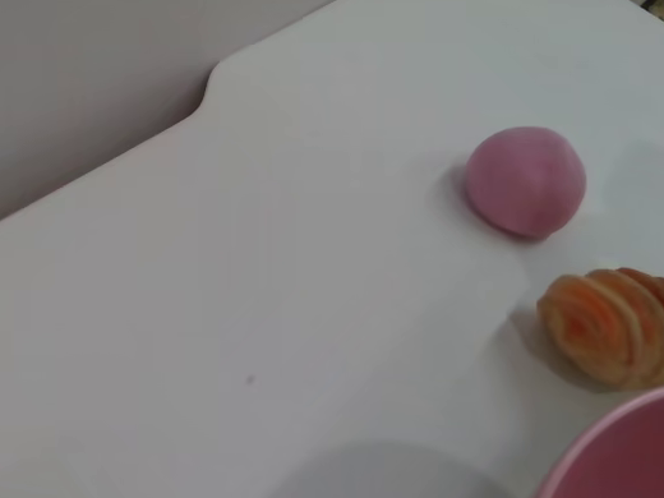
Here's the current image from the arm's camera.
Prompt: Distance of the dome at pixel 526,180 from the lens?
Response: around 43.2 cm

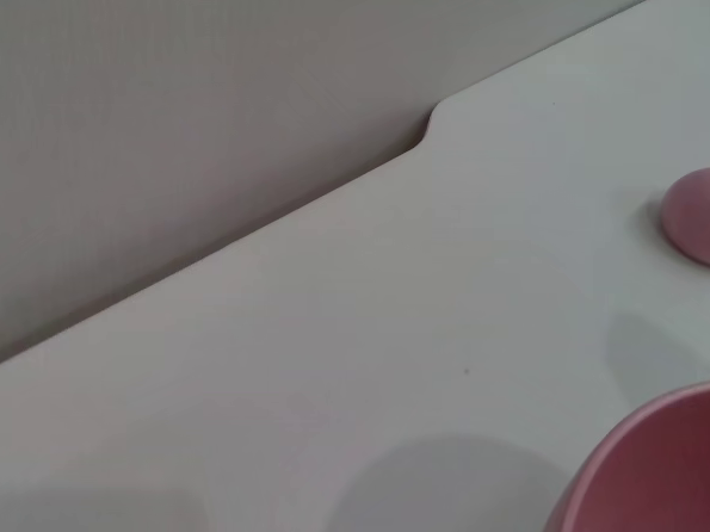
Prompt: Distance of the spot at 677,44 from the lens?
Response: around 64.0 cm

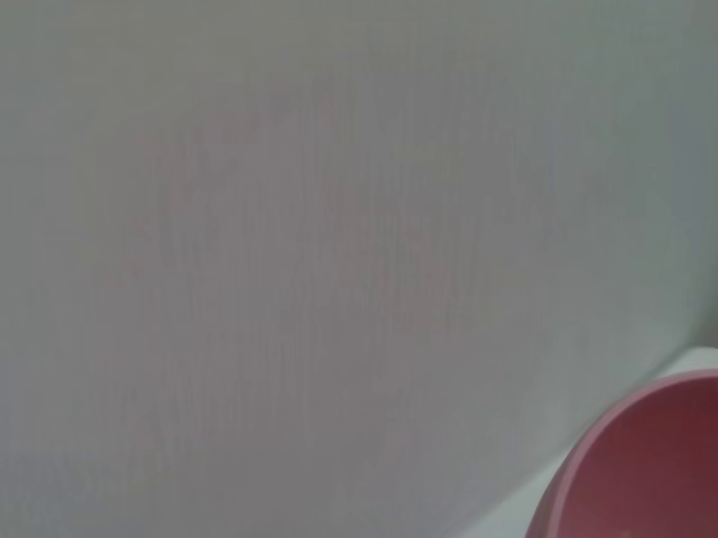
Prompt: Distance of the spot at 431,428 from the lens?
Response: around 39.7 cm

